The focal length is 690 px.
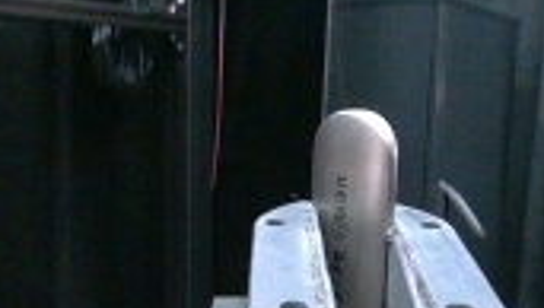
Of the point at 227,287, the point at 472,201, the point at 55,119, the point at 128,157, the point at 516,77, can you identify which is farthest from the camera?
the point at 516,77

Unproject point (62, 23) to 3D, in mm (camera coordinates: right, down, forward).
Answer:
(-399, -246, 1353)

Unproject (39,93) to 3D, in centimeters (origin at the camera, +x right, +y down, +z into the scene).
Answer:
(-44.4, -11.3, 135.0)

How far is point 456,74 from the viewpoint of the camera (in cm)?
163.0

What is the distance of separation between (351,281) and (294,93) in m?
1.417

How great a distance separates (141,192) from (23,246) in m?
0.306

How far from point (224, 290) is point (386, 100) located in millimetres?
585

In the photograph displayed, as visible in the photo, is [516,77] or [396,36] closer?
[396,36]

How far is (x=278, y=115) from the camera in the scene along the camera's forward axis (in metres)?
1.532

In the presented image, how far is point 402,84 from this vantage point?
5.139 feet

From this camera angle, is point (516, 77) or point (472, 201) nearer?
point (472, 201)

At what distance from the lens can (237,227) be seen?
5.261 ft

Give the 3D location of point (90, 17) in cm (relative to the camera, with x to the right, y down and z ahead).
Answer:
(-34.0, -25.5, 133.7)

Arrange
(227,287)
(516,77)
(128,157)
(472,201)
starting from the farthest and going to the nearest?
(516,77) → (472,201) → (227,287) → (128,157)

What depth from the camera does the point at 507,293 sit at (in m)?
2.031

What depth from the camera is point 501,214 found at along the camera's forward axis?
1.984 m

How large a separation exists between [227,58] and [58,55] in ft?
1.218

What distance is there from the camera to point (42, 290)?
1370mm

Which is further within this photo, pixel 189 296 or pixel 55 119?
pixel 189 296

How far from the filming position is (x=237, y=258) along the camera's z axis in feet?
5.292

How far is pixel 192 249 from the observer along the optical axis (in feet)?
5.153

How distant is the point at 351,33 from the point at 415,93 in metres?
0.201

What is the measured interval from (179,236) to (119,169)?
20.5cm
